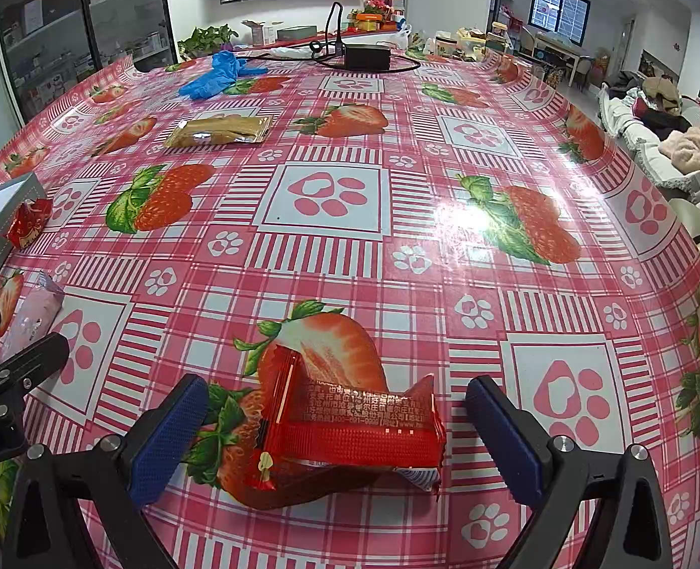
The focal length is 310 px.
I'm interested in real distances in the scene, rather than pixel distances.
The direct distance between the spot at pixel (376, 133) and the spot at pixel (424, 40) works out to three hundred eighty-six centimetres.
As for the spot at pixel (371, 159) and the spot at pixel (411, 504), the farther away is the spot at pixel (371, 159).
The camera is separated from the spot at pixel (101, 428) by nine centimetres.
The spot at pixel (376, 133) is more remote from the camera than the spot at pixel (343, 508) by fifteen centimetres.
